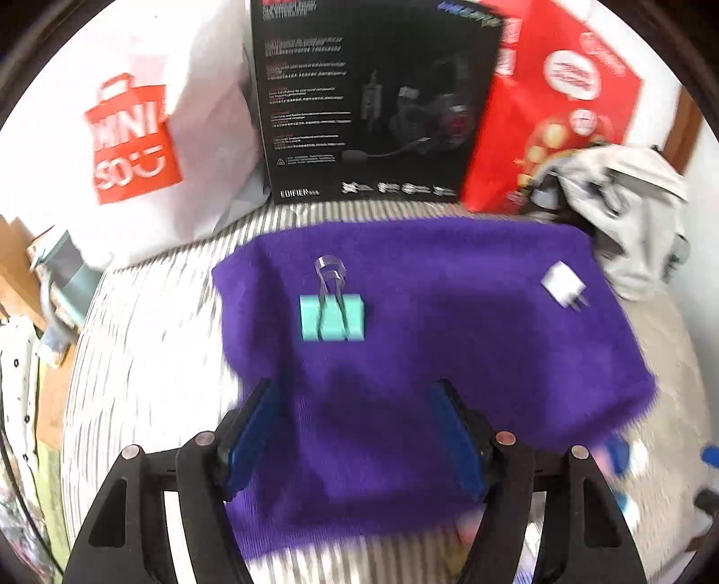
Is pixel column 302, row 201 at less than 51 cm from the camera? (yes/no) yes
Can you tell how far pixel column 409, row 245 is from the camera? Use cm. 21.9 cm
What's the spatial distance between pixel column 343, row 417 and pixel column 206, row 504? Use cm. 12.0 cm
